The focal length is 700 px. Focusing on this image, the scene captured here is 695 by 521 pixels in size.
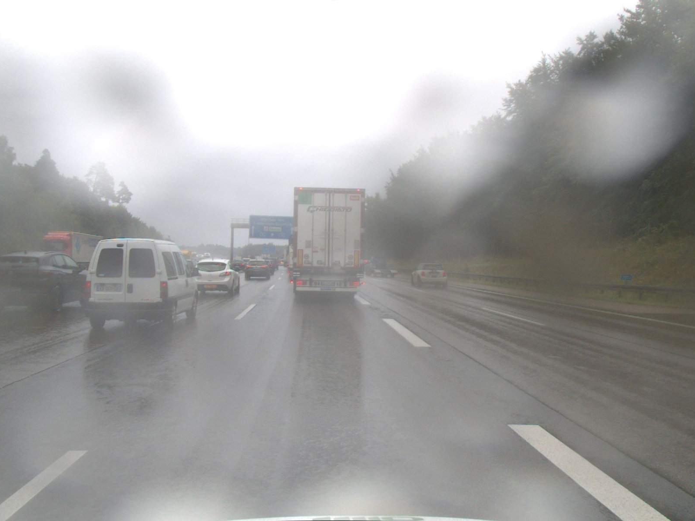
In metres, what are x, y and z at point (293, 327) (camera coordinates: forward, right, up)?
(25.29, -1.95, -2.30)

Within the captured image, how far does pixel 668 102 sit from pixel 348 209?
22864 mm

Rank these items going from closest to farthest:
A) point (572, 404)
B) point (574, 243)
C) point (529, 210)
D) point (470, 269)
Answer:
point (572, 404), point (574, 243), point (470, 269), point (529, 210)

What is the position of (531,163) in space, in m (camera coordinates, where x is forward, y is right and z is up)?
(74.14, 19.31, 9.68)

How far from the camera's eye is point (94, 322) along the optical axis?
14.2 meters

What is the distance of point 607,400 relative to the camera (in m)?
7.80

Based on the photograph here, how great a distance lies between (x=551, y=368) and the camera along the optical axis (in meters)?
10.0

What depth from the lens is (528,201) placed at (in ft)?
232

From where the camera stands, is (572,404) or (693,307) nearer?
(572,404)

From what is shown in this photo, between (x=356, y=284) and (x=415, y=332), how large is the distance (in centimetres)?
1079

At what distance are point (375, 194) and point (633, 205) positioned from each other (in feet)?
86.4

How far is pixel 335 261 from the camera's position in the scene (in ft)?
83.5

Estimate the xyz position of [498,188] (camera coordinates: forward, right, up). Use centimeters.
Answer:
(7416, 1582, 727)

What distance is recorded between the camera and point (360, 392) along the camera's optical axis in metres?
25.4

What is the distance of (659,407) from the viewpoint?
759 cm

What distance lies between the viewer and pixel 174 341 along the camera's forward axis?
570 inches

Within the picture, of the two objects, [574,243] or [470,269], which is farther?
[470,269]

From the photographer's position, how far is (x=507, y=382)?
358 inches

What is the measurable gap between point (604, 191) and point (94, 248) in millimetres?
50129

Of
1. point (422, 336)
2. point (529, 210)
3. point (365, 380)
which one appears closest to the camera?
point (422, 336)

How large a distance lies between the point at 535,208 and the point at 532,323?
174ft

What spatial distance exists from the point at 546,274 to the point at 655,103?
11948mm

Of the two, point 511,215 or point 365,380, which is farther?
point 511,215
